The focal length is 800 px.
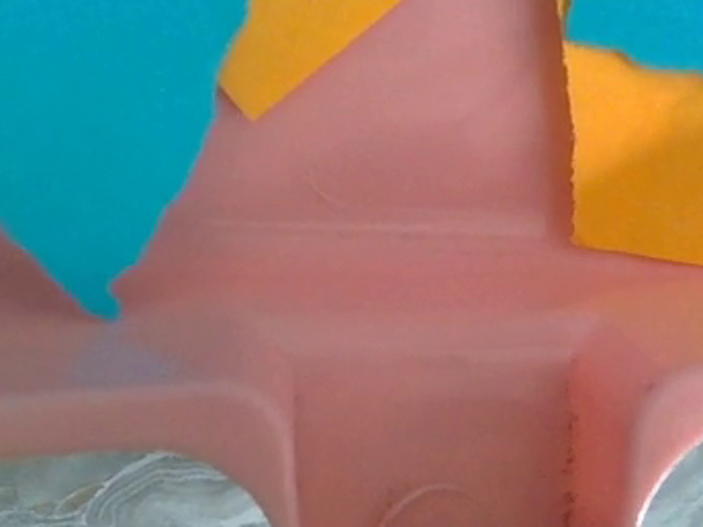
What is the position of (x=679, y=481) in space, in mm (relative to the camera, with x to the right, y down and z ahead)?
(147, 98, 345)

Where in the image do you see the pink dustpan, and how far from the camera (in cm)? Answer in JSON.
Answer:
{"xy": [436, 466], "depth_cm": 6.1}

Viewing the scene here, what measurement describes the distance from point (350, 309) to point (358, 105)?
1.03 inches

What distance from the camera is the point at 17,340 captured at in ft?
0.223

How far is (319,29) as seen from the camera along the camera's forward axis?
0.083m

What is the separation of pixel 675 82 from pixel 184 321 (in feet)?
0.174

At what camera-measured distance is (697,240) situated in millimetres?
79

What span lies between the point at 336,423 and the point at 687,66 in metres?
0.051

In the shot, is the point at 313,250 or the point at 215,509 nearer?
the point at 313,250

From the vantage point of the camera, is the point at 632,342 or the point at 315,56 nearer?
the point at 632,342

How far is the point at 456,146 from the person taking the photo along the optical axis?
0.282 ft

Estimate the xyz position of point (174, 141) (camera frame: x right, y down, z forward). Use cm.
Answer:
(-1.8, -1.2, 8.3)

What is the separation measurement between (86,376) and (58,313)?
0.64 inches

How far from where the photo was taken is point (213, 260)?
8.3cm

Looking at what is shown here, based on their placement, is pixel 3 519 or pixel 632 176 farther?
pixel 3 519

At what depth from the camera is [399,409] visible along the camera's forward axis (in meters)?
0.060

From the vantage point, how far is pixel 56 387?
0.191ft

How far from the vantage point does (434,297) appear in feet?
0.236
